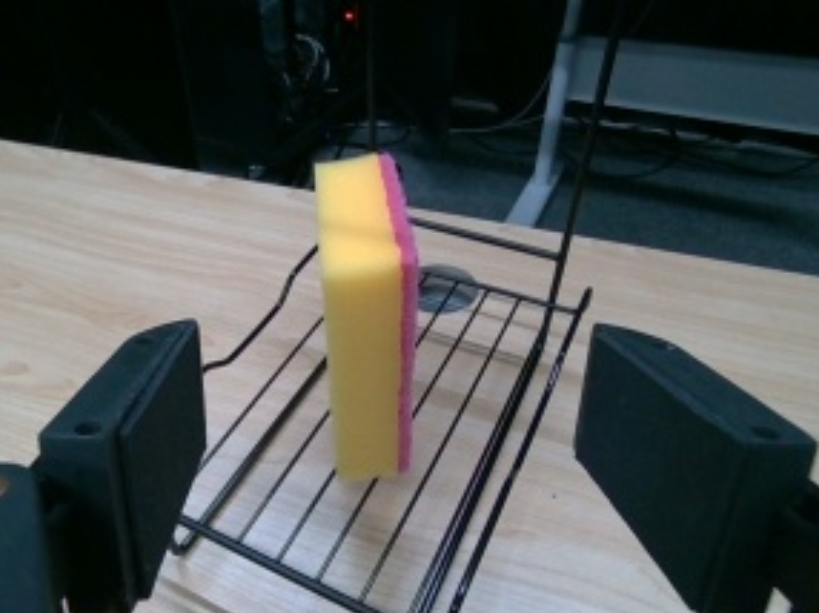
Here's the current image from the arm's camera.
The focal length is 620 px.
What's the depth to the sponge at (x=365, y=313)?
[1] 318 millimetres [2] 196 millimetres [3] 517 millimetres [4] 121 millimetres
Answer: 2
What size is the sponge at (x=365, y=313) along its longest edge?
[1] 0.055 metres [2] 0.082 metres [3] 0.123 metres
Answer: 3
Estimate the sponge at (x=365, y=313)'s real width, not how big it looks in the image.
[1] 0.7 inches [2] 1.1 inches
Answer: 2
